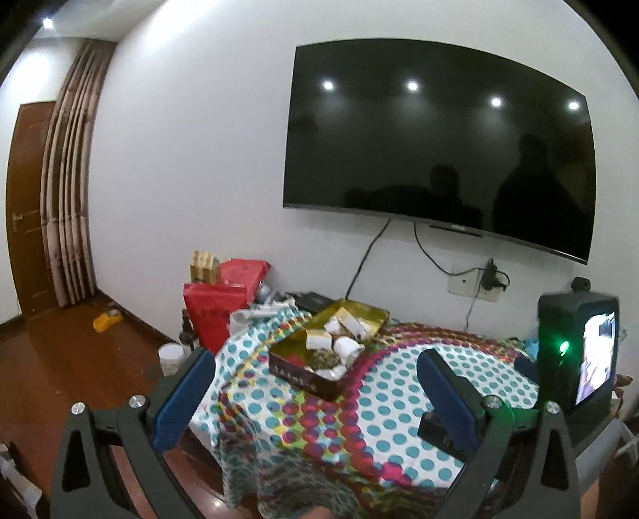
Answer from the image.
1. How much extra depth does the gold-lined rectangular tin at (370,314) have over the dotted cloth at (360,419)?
about 32 centimetres
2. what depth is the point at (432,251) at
about 65 centimetres
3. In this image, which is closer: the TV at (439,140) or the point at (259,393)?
the point at (259,393)
